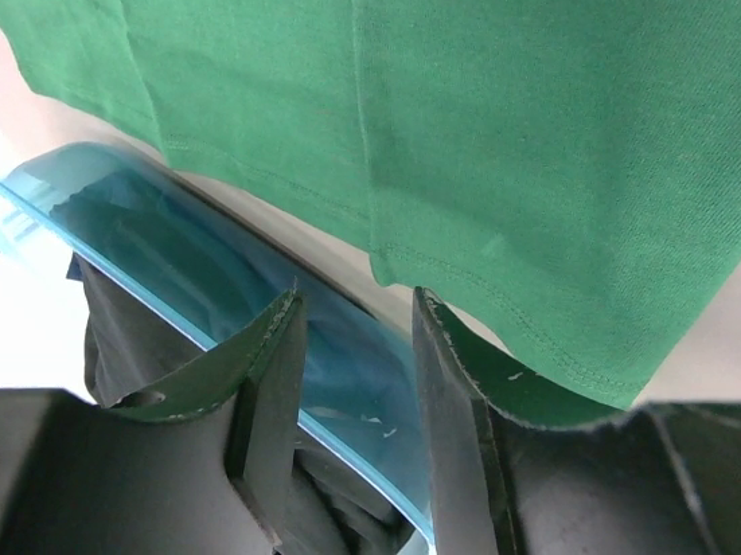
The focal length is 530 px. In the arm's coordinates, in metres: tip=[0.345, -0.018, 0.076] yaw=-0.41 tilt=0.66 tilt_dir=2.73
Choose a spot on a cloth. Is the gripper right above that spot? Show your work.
Cloth: pixel (518, 104)
Going straight down, the gripper lands at: (456, 192)
Error right in the image: about 0.013 m
Error up in the image: about 0.041 m
Image right, in the arm's axes = (cos(yaw), sin(yaw)) = (cos(-0.41), sin(-0.41)) = (0.917, -0.399)
Image up, in the arm's axes = (-sin(yaw), cos(yaw)) = (0.399, 0.917)
Move = error right * image right + error up * image up = 0.013 * (0.917, -0.399) + 0.041 * (0.399, 0.917) = (0.028, 0.032) m
Target = tip + move = (0.345, -0.018) + (0.028, 0.032) = (0.373, 0.014) m
Length of the move = sqrt(0.028^2 + 0.032^2) = 0.043 m
Lined up (within 0.02 m)? 0.043 >= 0.02, so no
